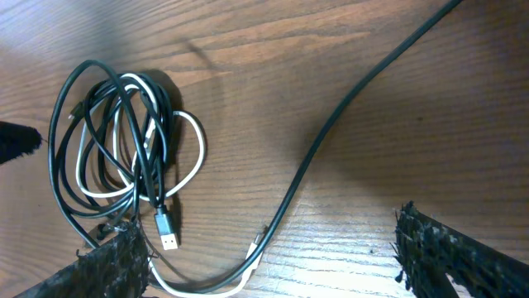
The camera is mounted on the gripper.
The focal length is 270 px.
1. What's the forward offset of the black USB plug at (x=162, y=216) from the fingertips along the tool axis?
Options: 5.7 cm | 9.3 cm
9.3 cm
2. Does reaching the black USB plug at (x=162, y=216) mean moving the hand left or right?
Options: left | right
left
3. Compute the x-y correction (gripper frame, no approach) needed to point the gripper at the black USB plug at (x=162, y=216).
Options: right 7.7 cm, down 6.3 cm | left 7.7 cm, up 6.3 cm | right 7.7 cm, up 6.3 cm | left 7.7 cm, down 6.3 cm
left 7.7 cm, down 6.3 cm
